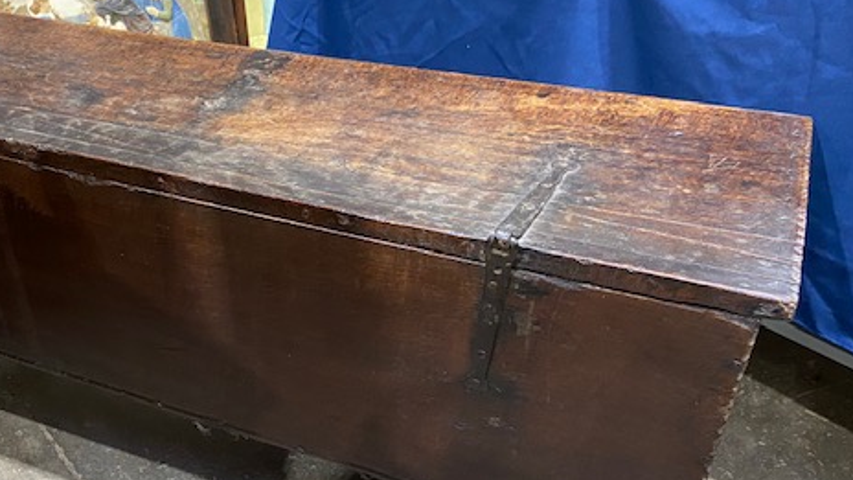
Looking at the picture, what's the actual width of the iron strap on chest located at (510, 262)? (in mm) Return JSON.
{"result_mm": 32}
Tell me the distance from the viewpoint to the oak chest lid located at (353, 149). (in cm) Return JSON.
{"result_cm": 148.5}
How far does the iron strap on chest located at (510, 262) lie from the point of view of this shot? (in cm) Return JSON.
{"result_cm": 130.8}
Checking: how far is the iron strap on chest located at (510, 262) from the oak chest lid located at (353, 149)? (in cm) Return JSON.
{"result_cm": 26.8}
